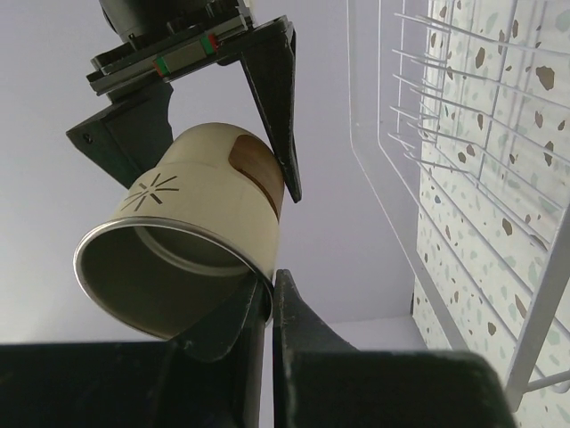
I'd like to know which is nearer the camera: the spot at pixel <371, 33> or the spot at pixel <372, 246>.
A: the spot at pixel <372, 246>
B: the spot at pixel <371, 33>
B

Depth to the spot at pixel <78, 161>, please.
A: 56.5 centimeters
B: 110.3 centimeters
A

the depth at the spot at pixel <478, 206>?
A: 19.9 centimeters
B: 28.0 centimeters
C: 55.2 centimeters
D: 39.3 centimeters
D

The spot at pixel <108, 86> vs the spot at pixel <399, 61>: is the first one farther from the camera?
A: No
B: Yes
A

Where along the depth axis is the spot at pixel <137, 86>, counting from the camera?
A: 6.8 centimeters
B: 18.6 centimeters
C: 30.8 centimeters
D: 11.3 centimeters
B

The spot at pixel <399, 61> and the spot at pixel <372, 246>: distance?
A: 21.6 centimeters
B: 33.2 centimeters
B

